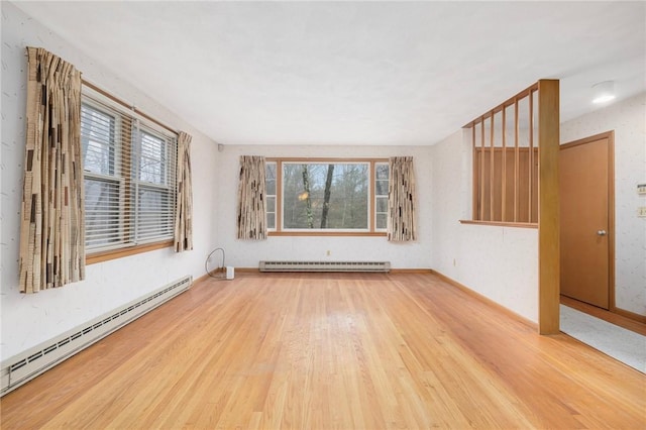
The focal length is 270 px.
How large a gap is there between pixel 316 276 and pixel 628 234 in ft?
13.5

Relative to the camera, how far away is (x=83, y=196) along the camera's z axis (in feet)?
7.02

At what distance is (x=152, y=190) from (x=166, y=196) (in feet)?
0.87

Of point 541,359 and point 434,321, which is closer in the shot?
point 541,359

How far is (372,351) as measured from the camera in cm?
221

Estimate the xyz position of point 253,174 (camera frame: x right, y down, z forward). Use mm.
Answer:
(-1315, -778, 5188)

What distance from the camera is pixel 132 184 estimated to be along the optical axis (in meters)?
2.93

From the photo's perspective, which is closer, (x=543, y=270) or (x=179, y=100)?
(x=543, y=270)

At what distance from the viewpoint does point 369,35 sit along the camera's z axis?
2006mm

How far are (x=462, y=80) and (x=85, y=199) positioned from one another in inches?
142

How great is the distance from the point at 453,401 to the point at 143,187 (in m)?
3.54

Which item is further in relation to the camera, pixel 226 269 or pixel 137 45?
pixel 226 269

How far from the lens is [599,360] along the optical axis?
211 centimetres

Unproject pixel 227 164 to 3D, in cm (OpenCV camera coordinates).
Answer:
(-184, -98, 526)

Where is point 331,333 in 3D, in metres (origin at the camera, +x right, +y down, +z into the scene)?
(0.08, 1.11, 2.55)

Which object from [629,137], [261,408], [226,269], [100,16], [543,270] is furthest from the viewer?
[226,269]

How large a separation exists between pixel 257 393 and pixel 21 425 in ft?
3.99

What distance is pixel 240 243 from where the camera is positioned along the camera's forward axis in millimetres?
5258

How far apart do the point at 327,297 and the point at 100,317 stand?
2403mm

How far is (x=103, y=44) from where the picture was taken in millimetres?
2170

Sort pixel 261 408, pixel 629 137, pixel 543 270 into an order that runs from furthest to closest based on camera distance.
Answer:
pixel 629 137 → pixel 543 270 → pixel 261 408

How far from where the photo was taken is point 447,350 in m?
2.23

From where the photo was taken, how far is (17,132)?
1797 millimetres
